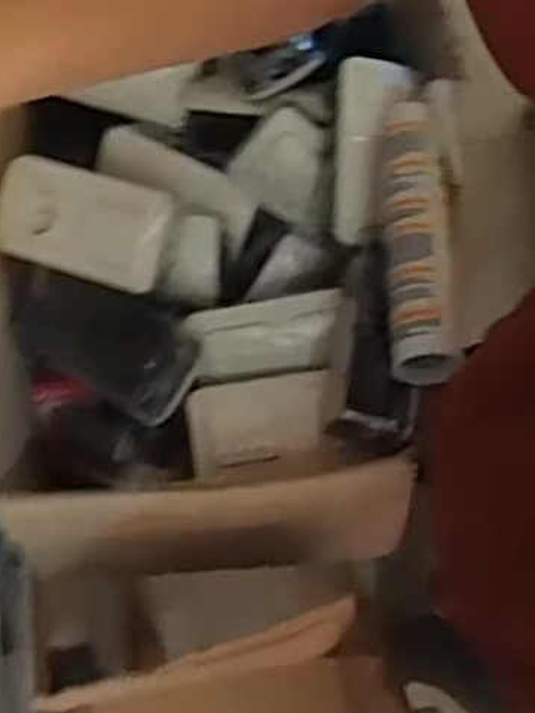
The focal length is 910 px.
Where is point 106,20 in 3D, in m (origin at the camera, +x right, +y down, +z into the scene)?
(-0.051, -0.105, 0.282)

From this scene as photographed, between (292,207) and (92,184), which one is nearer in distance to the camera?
(92,184)

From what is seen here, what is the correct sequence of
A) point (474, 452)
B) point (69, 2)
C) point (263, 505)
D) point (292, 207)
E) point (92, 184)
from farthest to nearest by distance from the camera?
point (292, 207)
point (92, 184)
point (263, 505)
point (474, 452)
point (69, 2)

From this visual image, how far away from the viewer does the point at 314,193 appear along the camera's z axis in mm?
784

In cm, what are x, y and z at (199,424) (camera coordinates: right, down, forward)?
(-5.3, 5.2, 71.0)

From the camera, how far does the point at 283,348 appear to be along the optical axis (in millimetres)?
741

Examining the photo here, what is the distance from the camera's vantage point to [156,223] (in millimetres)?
713

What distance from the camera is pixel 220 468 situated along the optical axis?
2.305 ft

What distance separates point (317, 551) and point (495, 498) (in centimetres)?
25.3

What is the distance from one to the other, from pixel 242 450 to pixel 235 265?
0.19 m

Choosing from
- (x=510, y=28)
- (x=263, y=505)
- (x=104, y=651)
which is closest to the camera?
(x=510, y=28)

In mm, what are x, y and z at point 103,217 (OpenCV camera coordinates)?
(-130, -110, 716)

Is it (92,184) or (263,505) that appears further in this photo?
(92,184)

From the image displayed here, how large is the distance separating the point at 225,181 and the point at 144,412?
22.7 centimetres

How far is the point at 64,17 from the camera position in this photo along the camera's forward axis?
0.887ft

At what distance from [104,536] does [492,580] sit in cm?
28.0

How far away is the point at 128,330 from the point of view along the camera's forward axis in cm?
72.5

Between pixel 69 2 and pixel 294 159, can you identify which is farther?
pixel 294 159

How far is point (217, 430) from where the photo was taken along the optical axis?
709 mm

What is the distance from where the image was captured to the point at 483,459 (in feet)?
1.64

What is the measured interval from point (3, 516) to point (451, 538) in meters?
0.30

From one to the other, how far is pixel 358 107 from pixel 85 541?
0.39 meters

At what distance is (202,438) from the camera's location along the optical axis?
0.71 meters
